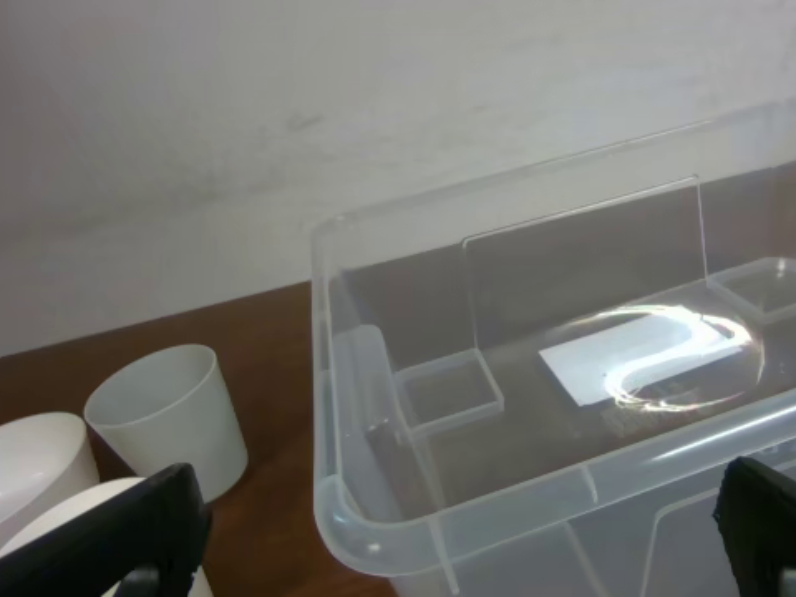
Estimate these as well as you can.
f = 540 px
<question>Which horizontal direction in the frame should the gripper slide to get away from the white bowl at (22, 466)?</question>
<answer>right</answer>
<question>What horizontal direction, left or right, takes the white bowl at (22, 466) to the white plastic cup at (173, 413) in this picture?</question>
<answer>right</answer>
